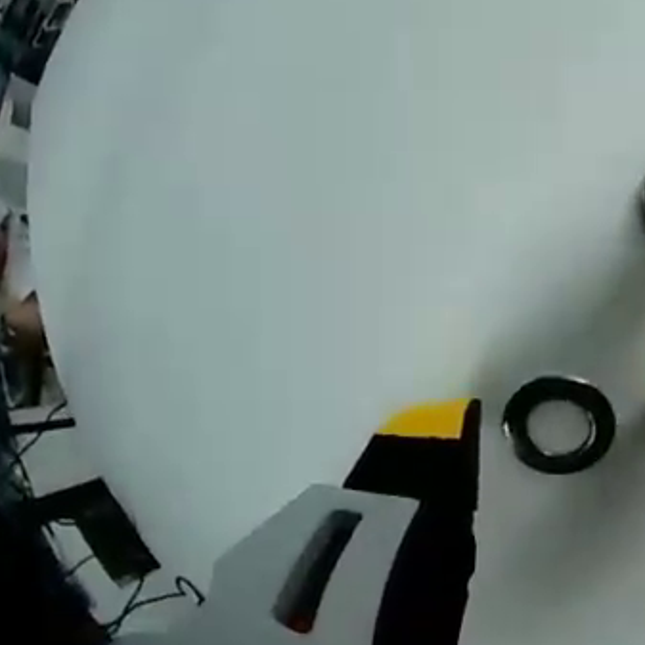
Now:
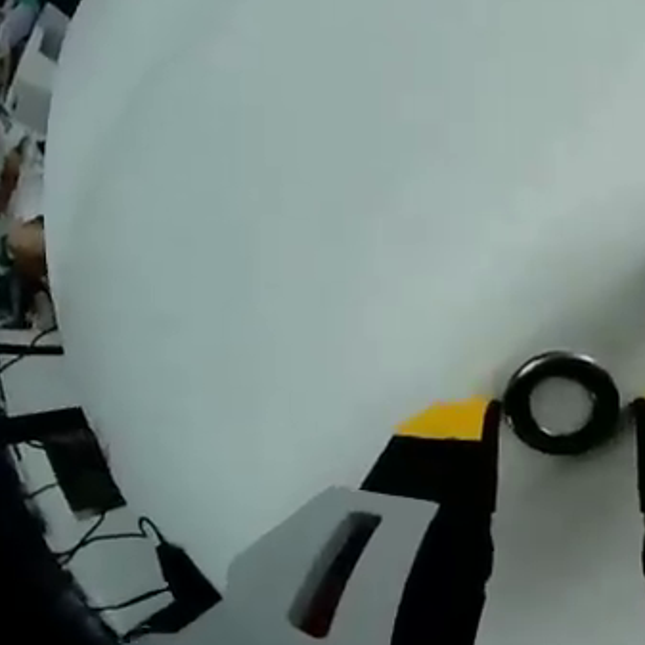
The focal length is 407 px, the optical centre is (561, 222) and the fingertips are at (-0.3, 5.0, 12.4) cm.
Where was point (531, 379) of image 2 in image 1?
[526, 404]
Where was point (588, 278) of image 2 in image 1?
[561, 297]
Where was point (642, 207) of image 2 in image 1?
[599, 218]
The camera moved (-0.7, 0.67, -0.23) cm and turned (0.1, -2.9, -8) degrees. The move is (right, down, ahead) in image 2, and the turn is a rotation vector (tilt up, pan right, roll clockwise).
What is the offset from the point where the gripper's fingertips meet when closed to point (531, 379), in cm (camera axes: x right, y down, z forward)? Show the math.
Same point in image 1: (526, 404)
Lens distortion: too large to triangulate
Estimated depth ≈ 12.3 cm
Right of the camera ≈ -0.9 cm
Down from the camera ≈ 5.0 cm
From the fingertips = (right, down, depth) - fingertips = (-0.9, 5.0, 12.3) - (-0.3, 5.0, 12.4) = (-0.6, 0.0, -0.1) cm
Is that point where the fingertips would close? yes
